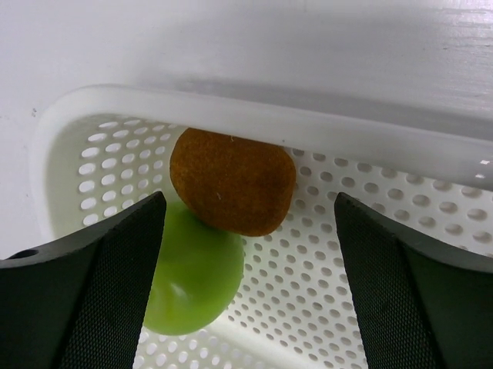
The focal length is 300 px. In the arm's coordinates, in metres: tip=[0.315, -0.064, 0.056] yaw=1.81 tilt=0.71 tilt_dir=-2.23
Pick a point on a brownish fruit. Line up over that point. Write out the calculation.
Brownish fruit: pixel (235, 181)
Spot straight below the gripper: (247, 220)
Gap right in the image ≈ -0.003 m
Gap up in the image ≈ 0.021 m
Image right, in the arm's axes = (cos(yaw), sin(yaw)) = (cos(1.81), sin(1.81)) = (-0.237, 0.972)
Image up, in the arm's axes = (-sin(yaw), cos(yaw)) = (-0.972, -0.237)
Move = gap right × image right + gap up × image up = -0.003 × (-0.237, 0.972) + 0.021 × (-0.972, -0.237) = (-0.020, -0.008) m
Goal = tip + move = (0.315, -0.064) + (-0.020, -0.008) = (0.295, -0.072) m
Distance to move = √((-0.020)² + (-0.008)²) = 0.022 m
Lined up already (within 0.02 m)? 0.022 ≥ 0.02, so no
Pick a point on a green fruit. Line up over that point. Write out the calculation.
Green fruit: pixel (199, 268)
Spot straight below the gripper: (247, 220)
Gap right in the image ≈ -0.022 m
Gap up in the image ≈ -0.029 m
Image right, in the arm's axes = (cos(yaw), sin(yaw)) = (cos(1.81), sin(1.81)) = (-0.237, 0.972)
Image up, in the arm's axes = (-sin(yaw), cos(yaw)) = (-0.972, -0.237)
Move = gap right × image right + gap up × image up = -0.022 × (-0.237, 0.972) + (-0.029) × (-0.972, -0.237) = (0.033, -0.015) m
Goal = tip + move = (0.315, -0.064) + (0.033, -0.015) = (0.348, -0.079) m
Distance to move = √(0.033² + (-0.015)²) = 0.036 m
Lined up already (within 0.02 m)? 0.036 ≥ 0.02, so no
